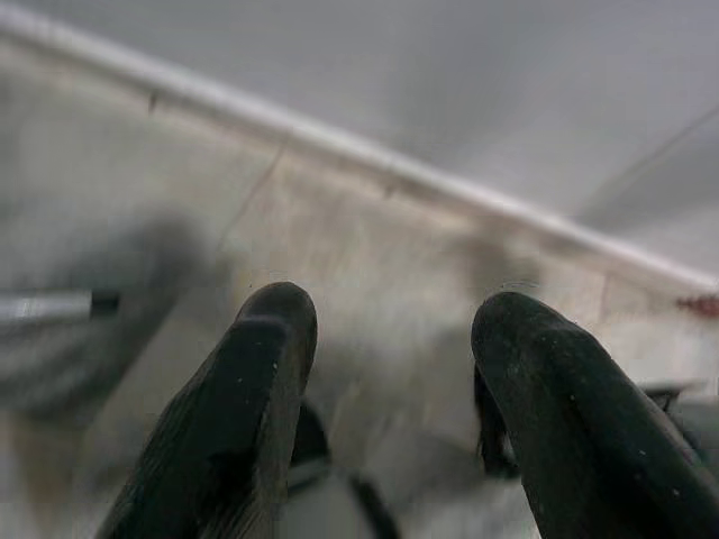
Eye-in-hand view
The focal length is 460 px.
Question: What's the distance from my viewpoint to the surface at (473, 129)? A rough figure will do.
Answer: Around 548 mm.

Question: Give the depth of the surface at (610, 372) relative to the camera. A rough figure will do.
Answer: Estimated at 66 mm.

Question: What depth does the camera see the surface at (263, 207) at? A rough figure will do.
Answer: 660 mm, roughly.

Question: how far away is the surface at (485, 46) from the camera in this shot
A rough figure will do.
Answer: Roughly 412 mm.

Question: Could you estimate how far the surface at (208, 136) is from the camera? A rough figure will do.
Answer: The camera is 657 mm from the surface at (208, 136).

